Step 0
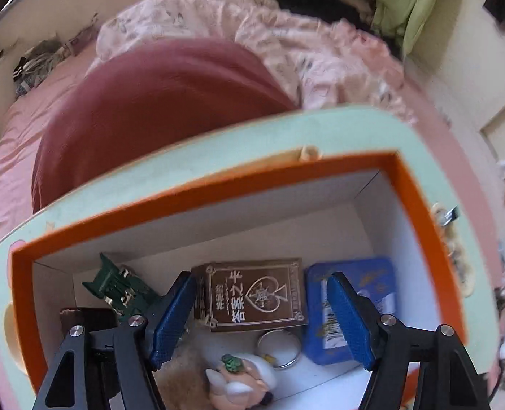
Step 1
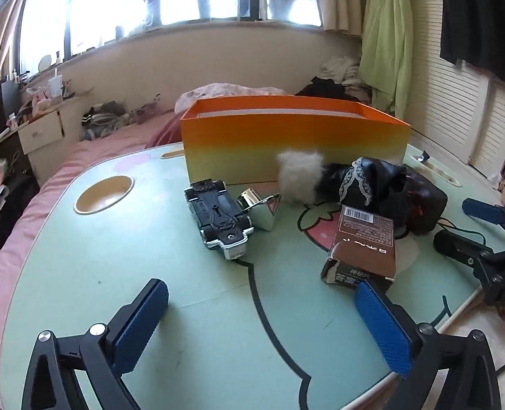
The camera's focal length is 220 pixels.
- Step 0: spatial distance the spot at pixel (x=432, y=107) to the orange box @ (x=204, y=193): 99.3 cm
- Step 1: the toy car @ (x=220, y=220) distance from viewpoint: 13.0 cm
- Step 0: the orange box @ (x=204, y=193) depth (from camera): 9.8 cm
